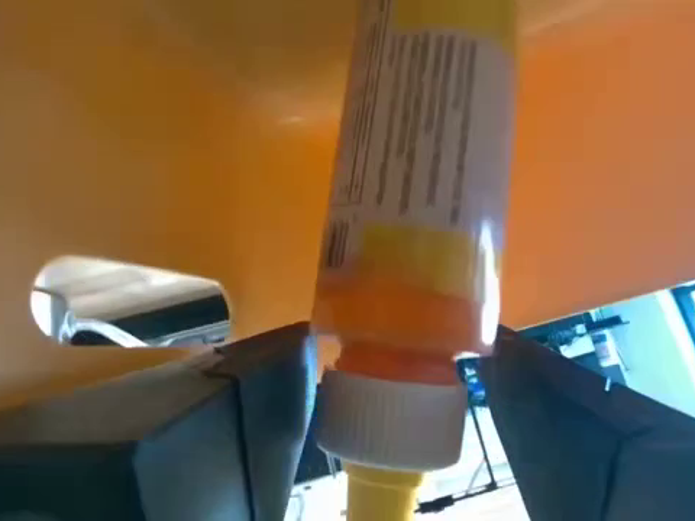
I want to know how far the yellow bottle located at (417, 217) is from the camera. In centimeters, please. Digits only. 8.7
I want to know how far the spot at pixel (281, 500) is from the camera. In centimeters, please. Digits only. 7.7
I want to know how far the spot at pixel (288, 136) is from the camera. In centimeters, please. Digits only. 14.7
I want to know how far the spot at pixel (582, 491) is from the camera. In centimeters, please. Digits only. 6.5
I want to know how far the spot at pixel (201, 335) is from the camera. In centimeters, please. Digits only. 34.1
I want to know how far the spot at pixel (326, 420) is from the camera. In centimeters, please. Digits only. 8.8
